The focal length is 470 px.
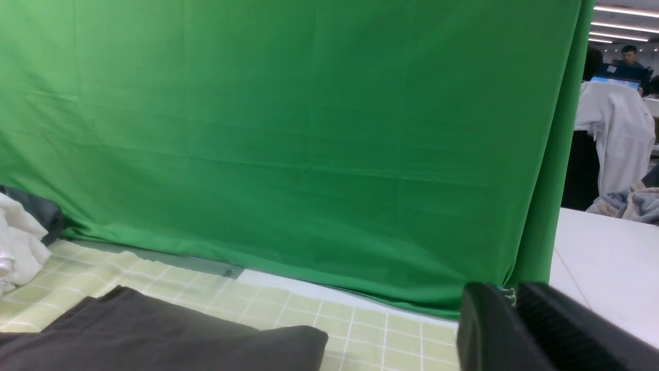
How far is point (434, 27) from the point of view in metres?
0.611

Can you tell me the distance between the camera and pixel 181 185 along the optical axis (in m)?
0.762

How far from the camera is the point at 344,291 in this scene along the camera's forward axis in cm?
73.5

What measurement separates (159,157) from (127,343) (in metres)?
0.337

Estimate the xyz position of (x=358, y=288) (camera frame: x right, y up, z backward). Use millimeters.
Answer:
(30, -148, -734)

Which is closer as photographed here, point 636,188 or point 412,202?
point 412,202

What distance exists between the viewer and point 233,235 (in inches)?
30.12

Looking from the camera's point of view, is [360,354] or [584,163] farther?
[584,163]

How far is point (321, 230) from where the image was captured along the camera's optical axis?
0.734 meters

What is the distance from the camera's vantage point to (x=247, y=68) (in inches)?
26.87

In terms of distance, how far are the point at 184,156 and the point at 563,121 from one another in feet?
1.841

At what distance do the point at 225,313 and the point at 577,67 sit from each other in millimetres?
563

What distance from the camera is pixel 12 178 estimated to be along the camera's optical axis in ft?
2.713

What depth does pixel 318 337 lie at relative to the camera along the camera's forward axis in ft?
1.831

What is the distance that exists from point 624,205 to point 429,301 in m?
1.075

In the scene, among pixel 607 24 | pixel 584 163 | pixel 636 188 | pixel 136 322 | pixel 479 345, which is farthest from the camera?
pixel 607 24

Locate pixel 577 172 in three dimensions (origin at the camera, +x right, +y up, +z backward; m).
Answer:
(1.338, 0.122, -2.631)

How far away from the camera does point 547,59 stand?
0.593 metres

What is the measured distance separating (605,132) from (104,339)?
8.964 feet

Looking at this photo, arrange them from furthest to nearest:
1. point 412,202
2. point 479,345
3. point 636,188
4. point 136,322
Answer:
1. point 636,188
2. point 412,202
3. point 136,322
4. point 479,345

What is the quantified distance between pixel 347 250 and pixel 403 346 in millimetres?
174

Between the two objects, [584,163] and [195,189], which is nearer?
[195,189]

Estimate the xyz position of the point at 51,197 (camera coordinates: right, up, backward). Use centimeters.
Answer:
(-50.2, -0.6, -81.9)
